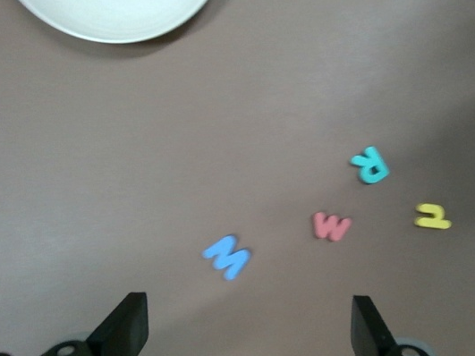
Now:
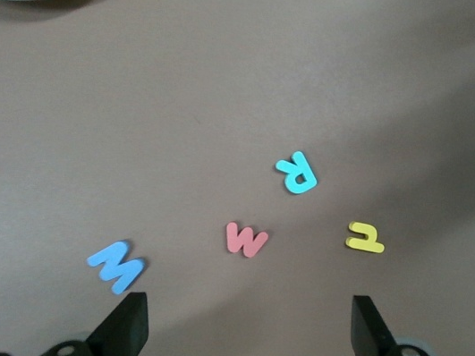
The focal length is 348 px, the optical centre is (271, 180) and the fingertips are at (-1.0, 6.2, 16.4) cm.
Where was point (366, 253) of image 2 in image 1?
[434, 230]
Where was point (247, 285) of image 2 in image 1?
[334, 265]
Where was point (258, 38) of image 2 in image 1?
[327, 49]
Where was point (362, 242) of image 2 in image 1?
[430, 221]
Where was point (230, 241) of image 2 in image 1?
[318, 228]
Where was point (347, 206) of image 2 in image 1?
[416, 190]
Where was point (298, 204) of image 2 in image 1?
[373, 192]
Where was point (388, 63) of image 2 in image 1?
[440, 60]
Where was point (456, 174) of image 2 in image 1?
out of view
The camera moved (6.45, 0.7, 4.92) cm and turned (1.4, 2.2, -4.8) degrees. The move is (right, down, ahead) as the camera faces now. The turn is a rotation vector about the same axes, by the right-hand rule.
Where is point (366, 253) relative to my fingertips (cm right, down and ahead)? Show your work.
Match in image 1: (434, 230)
Lens distortion: small
With the camera's turn undone = (434, 230) rotated by (-1.4, -2.2, 4.8) degrees = (414, 251)
Disparity in x = 414 - 366 = 48 px
Pixels from centre = 414 - 271 = 143 px
Depth = (focal length * move right - pixels from centre * move ahead) / disparity = (348 * 6.45 - 143 * 4.92) / 48 = (2244.6 - 703.56) / 48 = 1541.04 / 48 = 32.1 cm
Right of the camera = (x - centre x) * depth / focal length = (366 - 271) * 32.1 / 348 = 8.8 cm
Down from the camera = (y - centre y) * depth / focal length = (253 - 180) * 32.1 / 348 = 6.7 cm
From the fingertips = (right, down, depth) - fingertips = (8.8, 6.7, 32.1) - (-1.0, 6.2, 16.4) = (9.8, 0.5, 15.7) cm
Would closing now pinch that exact spot? no
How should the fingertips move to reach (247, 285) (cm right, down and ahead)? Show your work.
Match in image 1: (334, 265)
Lens distortion: small
With the camera's turn undone = (334, 265) rotated by (-1.4, -2.2, 4.8) degrees = (313, 278)
Disparity in x = 313 - 247 = 66 px
Pixels from centre = 313 - 271 = 42 px
Depth = (focal length * move right - pixels from centre * move ahead) / disparity = (348 * 6.45 - 42 * 4.92) / 66 = (2244.6 - 206.64) / 66 = 2037.96 / 66 = 30.9 cm
Right of the camera = (x - centre x) * depth / focal length = (247 - 271) * 30.9 / 348 = -2.1 cm
Down from the camera = (y - centre y) * depth / focal length = (285 - 180) * 30.9 / 348 = 9.3 cm
From the fingertips = (right, down, depth) - fingertips = (-2.1, 9.3, 30.9) - (-1.0, 6.2, 16.4) = (-1.1, 3.1, 14.5) cm
Would closing now pinch that exact spot? no
